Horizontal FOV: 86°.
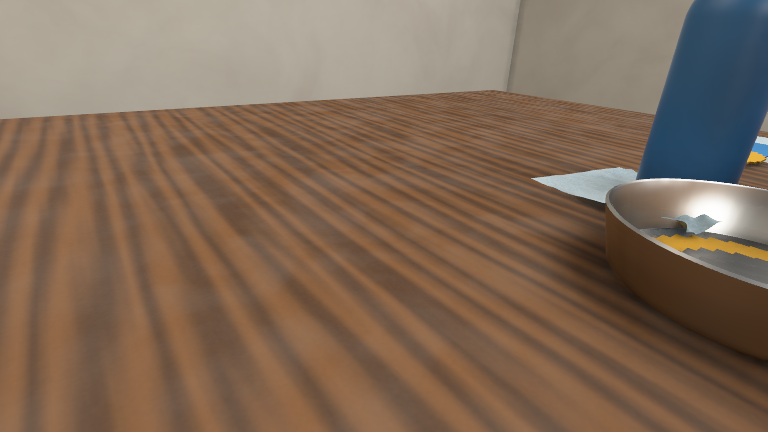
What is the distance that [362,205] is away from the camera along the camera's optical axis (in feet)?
0.97

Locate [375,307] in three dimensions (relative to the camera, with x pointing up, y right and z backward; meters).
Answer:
(-0.041, -0.004, -0.185)

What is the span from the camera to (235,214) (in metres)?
0.27

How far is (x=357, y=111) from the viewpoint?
0.66 m

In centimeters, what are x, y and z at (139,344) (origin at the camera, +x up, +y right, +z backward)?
(-4.9, -9.4, -15.7)

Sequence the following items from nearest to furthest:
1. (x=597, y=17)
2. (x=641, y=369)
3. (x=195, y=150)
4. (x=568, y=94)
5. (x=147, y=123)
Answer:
(x=641, y=369)
(x=195, y=150)
(x=147, y=123)
(x=597, y=17)
(x=568, y=94)

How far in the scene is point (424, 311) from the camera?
0.18 metres

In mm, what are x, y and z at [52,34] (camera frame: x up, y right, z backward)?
(558, -1019, -1262)

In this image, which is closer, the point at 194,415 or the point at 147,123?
the point at 194,415

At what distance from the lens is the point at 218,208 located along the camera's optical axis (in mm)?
279

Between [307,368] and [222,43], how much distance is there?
168.3 centimetres

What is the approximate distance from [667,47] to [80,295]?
243.3 cm

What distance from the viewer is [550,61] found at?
2.40 metres

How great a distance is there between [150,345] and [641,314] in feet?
0.69

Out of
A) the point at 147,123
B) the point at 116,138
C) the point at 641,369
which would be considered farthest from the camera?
the point at 147,123

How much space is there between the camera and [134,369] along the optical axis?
0.478 feet

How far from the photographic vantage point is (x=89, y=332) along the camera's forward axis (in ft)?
0.53

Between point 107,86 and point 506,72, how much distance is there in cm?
216.1

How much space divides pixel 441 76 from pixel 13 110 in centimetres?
184.3

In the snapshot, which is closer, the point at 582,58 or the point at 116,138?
the point at 116,138

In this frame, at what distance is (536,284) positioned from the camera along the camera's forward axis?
20.8 centimetres

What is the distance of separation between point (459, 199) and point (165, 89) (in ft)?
5.01

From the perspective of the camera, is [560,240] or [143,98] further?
[143,98]
